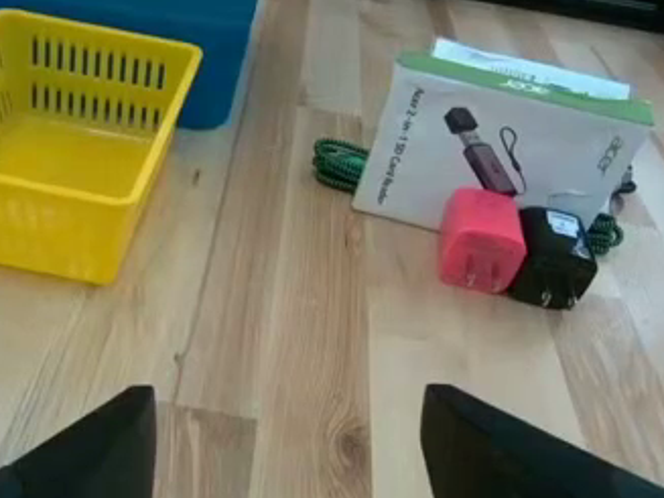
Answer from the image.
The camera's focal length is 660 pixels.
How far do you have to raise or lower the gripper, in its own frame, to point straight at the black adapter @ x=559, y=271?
3.3 centimetres down.

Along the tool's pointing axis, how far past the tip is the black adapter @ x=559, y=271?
18.8 centimetres.

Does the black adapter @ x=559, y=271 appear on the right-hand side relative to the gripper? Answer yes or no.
Yes.

